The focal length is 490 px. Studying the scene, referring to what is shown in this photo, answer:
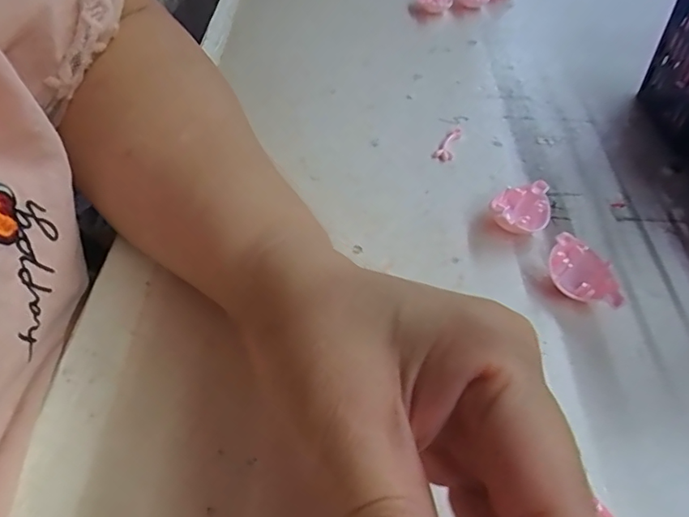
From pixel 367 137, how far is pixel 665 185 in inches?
7.05

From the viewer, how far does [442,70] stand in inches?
14.25

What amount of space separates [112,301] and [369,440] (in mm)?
157

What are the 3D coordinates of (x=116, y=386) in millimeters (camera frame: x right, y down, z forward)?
(-90, 51, 195)

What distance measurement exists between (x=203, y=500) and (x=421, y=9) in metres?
0.408

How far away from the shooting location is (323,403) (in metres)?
0.114

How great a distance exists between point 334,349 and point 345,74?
284 mm

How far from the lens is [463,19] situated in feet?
1.438

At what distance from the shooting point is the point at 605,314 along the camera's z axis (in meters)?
0.223

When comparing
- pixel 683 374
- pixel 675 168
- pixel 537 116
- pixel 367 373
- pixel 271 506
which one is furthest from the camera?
pixel 537 116

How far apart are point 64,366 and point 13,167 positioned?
0.261 ft

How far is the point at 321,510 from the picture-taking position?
0.546 feet

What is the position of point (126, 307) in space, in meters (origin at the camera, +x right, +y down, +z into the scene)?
(-0.096, 0.022, 0.219)

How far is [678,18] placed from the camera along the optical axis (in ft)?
0.969

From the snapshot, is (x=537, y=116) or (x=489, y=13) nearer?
(x=537, y=116)

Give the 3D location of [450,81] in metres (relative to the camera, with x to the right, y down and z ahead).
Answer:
(0.075, -0.125, 0.350)

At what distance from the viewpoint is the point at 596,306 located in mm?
224

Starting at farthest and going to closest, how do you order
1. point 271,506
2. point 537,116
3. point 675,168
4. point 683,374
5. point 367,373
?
1. point 537,116
2. point 675,168
3. point 683,374
4. point 271,506
5. point 367,373

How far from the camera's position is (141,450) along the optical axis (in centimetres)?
18.0

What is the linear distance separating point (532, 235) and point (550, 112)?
0.429ft

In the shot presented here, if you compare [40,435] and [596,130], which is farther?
[596,130]

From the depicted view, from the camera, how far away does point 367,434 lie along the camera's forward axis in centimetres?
11.1

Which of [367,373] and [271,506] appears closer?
[367,373]
